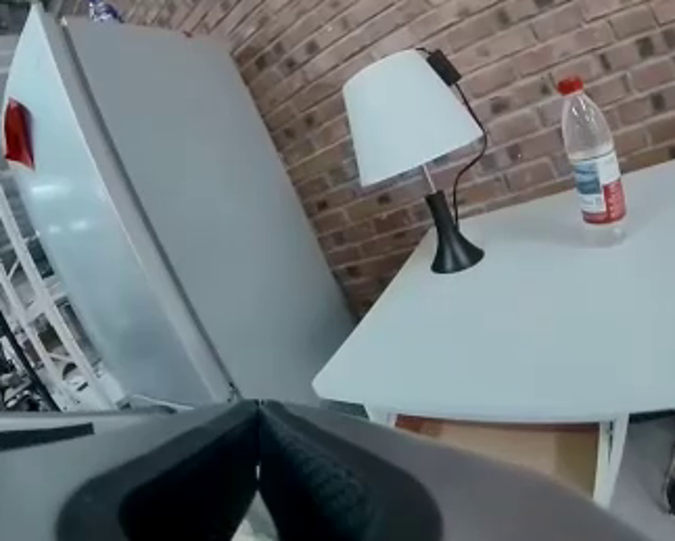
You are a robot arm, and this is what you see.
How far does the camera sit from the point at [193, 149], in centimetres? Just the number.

60.3

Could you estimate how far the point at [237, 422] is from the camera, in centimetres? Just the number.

9.3

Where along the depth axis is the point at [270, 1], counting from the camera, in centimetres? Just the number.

73.9

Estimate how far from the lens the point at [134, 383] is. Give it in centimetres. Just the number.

69.9

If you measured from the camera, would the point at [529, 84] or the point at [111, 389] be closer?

point at [529, 84]

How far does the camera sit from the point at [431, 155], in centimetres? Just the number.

43.9

